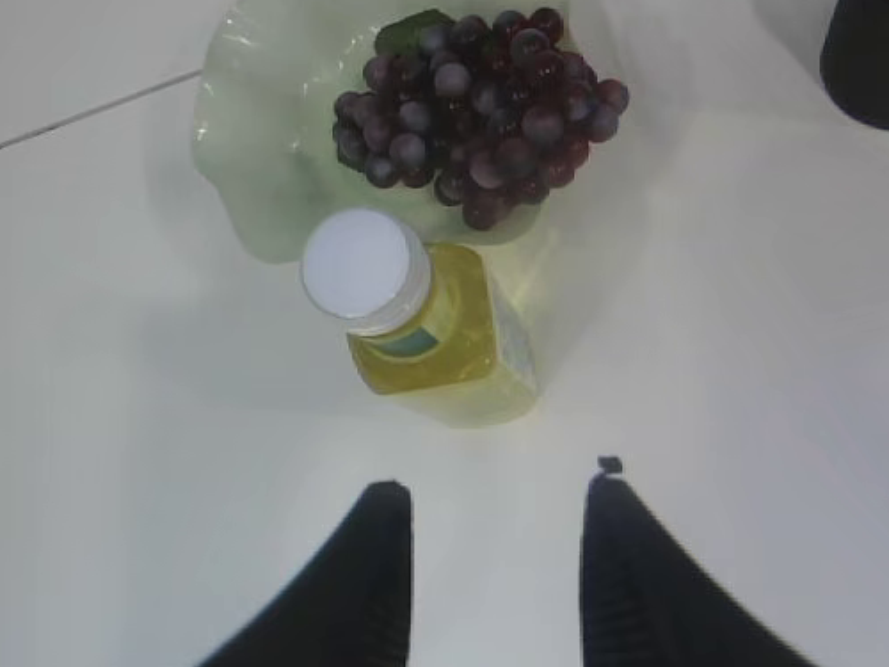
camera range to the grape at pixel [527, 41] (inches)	16
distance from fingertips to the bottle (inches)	8
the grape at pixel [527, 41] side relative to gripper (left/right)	right
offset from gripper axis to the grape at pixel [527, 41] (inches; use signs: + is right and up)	[1, 2]
